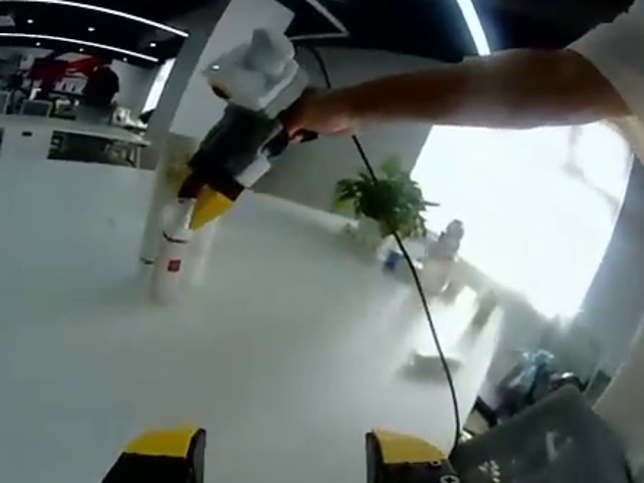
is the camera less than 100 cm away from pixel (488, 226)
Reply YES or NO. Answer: NO
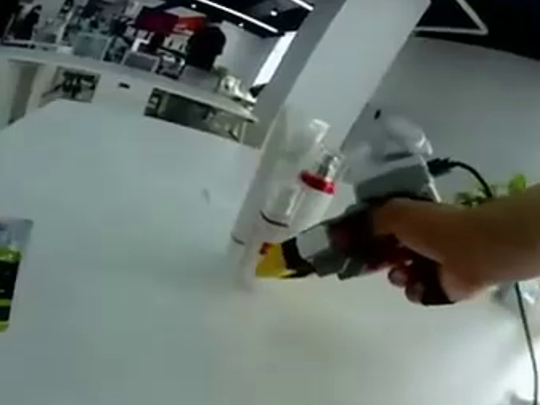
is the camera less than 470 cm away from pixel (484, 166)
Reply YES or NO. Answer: YES
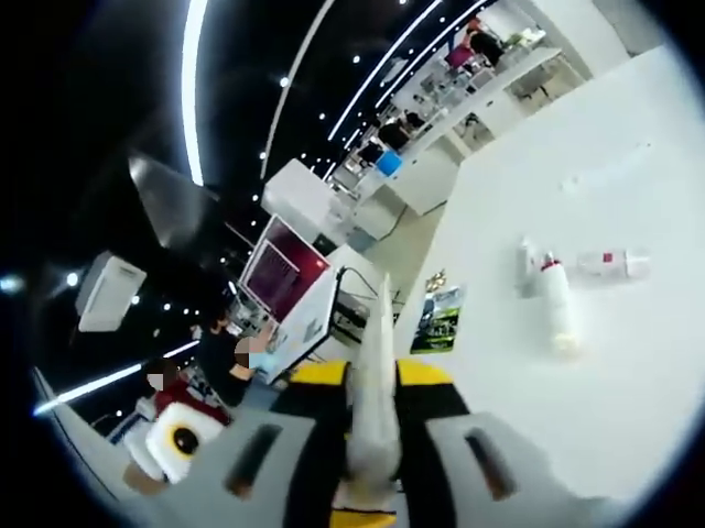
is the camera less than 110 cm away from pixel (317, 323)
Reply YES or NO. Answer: YES
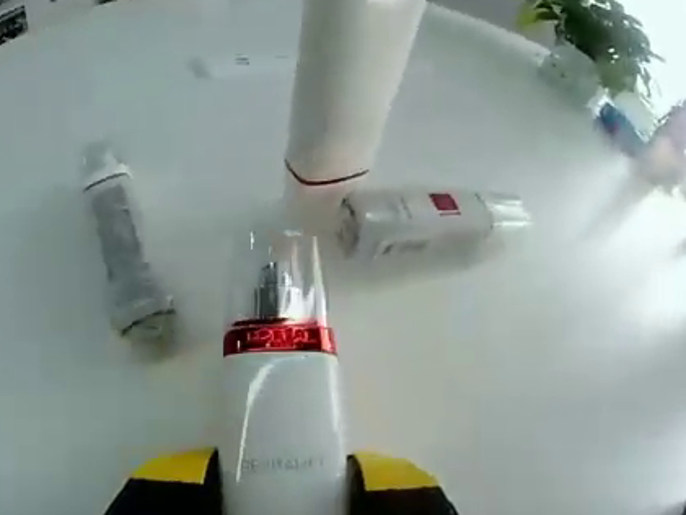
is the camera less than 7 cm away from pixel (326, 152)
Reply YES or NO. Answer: NO
